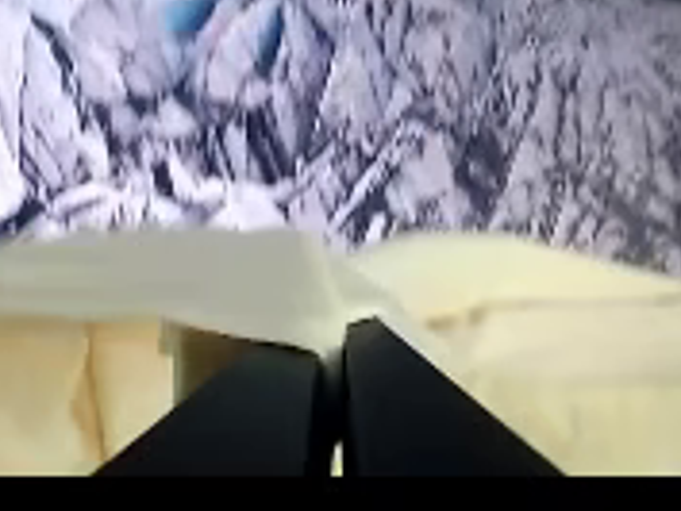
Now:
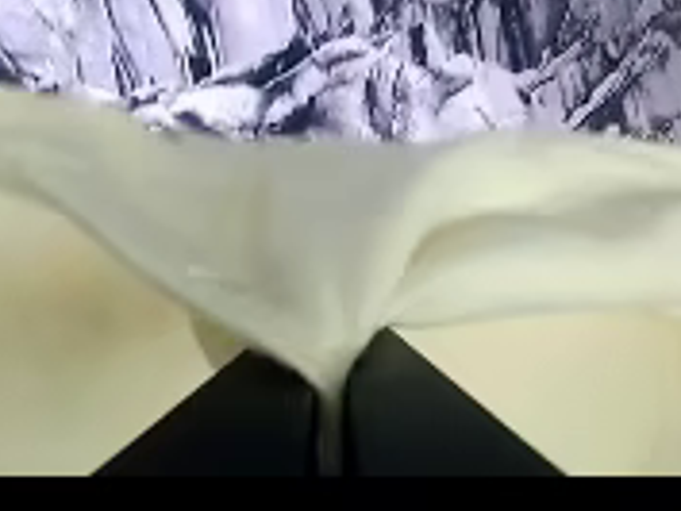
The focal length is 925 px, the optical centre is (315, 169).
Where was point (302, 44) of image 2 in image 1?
[34, 202]
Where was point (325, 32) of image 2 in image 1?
[59, 186]
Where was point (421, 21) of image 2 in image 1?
[163, 156]
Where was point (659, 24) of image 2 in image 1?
[412, 115]
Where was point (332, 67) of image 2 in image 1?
[71, 218]
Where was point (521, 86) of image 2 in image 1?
[277, 198]
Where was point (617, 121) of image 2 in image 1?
[382, 210]
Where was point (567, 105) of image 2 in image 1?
[328, 207]
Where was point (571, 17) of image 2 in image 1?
[321, 124]
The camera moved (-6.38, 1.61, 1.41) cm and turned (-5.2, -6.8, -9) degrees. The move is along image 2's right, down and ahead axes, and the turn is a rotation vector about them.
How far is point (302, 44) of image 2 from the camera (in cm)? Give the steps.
Match in image 1: (34, 202)
Lens distortion: small
With the camera's turn undone = (34, 202) rotated by (5.2, 6.8, 9) degrees = (154, 84)
Parallax in x = 154 - 302 = -148 px
Pixels from centre = 154 - 315 = -161 px
Depth = (focal length * move right - pixels from centre * move ahead) / parallax = (925 * (-6.38) - (-161) * 1.41) / (-148) = (-5901.5 - (-227.01)) / (-148) = -5674.49 / (-148) = 38.3 cm
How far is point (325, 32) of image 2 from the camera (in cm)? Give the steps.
Match in image 1: (59, 186)
Lens distortion: small
With the camera's turn undone = (59, 186) rotated by (5.2, 6.8, 9) degrees = (180, 72)
Parallax in x = 180 - 325 = -145 px
Pixels from centre = 180 - 315 = -135 px
Depth = (focal length * move right - pixels from centre * move ahead) / parallax = (925 * (-6.38) - (-135) * 1.41) / (-145) = (-5901.5 - (-190.35)) / (-145) = -5711.15 / (-145) = 39.4 cm
